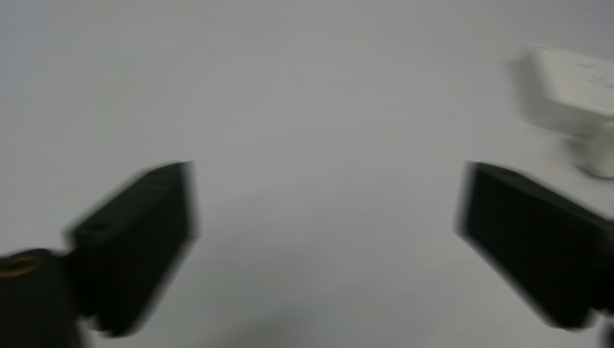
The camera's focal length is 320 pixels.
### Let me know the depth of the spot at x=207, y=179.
Around 16.8 centimetres.

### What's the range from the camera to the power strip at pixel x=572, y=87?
Around 24.0 centimetres.

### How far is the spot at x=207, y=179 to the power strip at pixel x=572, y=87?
Around 27.6 centimetres.

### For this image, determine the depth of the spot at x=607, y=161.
Around 20.8 centimetres.

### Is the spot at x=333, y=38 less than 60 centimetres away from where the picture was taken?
Yes.

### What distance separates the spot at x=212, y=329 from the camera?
Around 12.7 centimetres.

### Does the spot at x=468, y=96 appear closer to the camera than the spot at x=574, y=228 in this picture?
No.

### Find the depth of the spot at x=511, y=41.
Around 32.4 centimetres.

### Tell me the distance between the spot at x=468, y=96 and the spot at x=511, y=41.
Around 13.3 centimetres.

